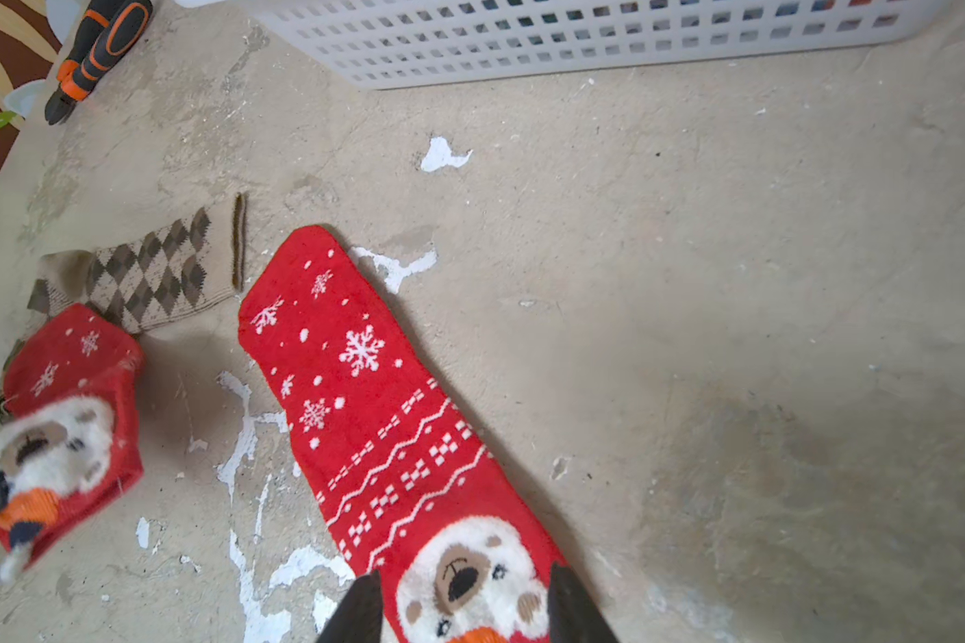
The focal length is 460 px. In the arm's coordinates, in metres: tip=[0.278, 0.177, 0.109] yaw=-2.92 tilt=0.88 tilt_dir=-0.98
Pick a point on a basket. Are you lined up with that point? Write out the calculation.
Basket: pixel (429, 6)
Spot straight below the gripper: (562, 559)
Error right in the picture: about -0.028 m
Error up in the picture: about 0.205 m
Picture right, in the arm's axes = (cos(yaw), sin(yaw)) = (cos(-2.92), sin(-2.92)) = (-0.976, -0.220)
Picture up, in the arm's axes = (-sin(yaw), cos(yaw)) = (0.220, -0.976)
Move = error right * picture right + error up * picture up = -0.028 * (-0.976, -0.220) + 0.205 * (0.220, -0.976) = (0.072, -0.194) m
Target = tip + move = (0.278, 0.177) + (0.072, -0.194) = (0.350, -0.017) m
Distance to move = sqrt(0.072^2 + (-0.194)^2) = 0.207 m
Lined up (within 0.02 m)? 0.207 >= 0.02, so no
